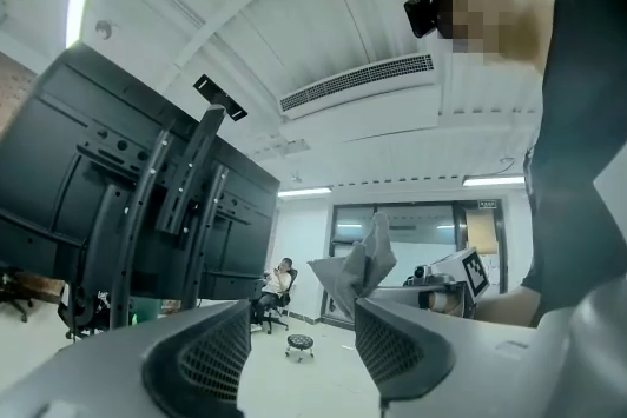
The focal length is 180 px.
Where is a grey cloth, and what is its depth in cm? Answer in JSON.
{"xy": [349, 278], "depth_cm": 16.7}
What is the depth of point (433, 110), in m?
1.255
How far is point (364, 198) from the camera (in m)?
3.836
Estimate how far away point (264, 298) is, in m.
2.676
